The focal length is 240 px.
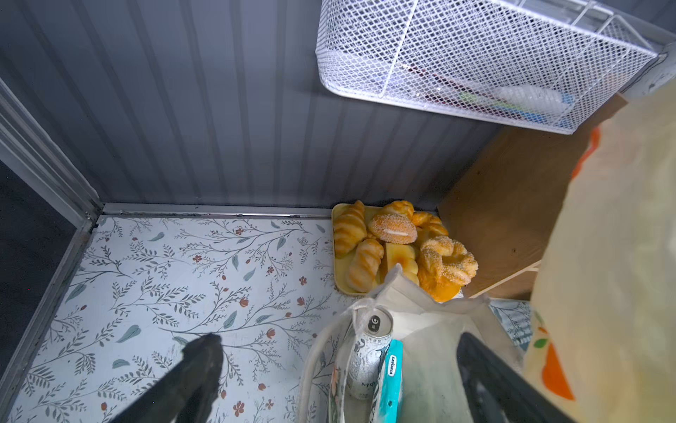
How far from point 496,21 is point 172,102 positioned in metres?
0.450

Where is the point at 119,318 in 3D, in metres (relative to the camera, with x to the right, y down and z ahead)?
(-0.362, 0.165, 0.392)

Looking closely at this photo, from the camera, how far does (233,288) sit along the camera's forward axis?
0.457 m

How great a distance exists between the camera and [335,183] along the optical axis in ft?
1.876

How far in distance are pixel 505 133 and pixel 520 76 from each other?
23.5 cm

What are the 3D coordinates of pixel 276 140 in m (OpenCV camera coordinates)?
(-0.118, -0.127, 0.456)

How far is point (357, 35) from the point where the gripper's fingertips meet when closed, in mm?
242

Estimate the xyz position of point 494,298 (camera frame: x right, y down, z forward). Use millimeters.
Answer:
(376, 194, 570)

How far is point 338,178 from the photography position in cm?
56.1

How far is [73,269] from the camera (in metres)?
0.415

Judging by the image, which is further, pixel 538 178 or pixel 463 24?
pixel 538 178

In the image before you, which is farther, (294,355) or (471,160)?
(471,160)

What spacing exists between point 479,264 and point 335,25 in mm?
518

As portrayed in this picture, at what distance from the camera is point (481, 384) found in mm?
81

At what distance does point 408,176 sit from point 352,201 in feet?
0.511

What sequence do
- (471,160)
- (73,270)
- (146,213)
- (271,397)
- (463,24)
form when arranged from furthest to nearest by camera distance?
(471,160)
(146,213)
(73,270)
(271,397)
(463,24)

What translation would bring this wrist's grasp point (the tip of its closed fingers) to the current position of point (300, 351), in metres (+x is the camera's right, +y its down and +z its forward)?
(-0.067, 0.182, 0.329)

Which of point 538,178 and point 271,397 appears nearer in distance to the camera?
point 271,397

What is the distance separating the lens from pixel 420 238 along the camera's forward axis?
0.573 m

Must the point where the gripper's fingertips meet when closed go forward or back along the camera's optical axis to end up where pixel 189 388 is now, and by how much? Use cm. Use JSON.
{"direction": "back", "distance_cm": 1.7}

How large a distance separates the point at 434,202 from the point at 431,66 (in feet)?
1.531

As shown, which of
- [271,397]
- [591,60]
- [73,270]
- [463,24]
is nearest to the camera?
[463,24]

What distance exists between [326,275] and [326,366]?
158mm

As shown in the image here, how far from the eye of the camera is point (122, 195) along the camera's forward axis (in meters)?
0.504

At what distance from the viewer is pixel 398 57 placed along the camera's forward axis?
0.841 feet

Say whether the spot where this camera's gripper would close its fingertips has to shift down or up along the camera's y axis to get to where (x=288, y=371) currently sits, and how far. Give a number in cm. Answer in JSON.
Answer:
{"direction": "down", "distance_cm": 20.3}

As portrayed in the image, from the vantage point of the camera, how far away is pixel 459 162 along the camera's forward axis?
0.576 m
